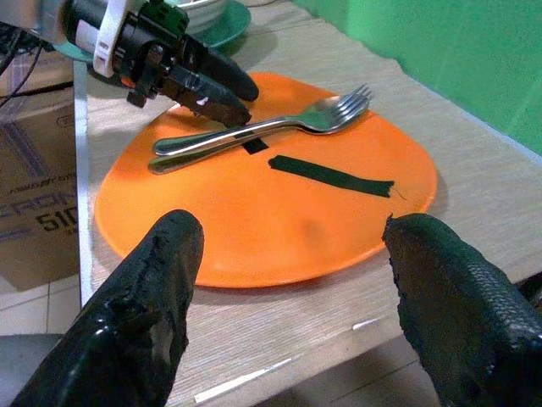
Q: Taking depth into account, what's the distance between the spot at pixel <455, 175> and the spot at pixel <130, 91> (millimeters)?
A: Just about 243 millimeters.
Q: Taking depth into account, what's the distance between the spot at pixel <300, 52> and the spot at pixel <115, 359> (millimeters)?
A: Just about 404 millimeters.
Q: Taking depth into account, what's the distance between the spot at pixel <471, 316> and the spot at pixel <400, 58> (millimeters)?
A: Just about 364 millimeters.
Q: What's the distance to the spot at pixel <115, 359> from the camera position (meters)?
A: Looks like 0.058 meters.
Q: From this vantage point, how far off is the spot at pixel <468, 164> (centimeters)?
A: Around 25.1 centimeters.
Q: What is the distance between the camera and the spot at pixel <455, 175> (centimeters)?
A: The depth is 24.5 centimeters.
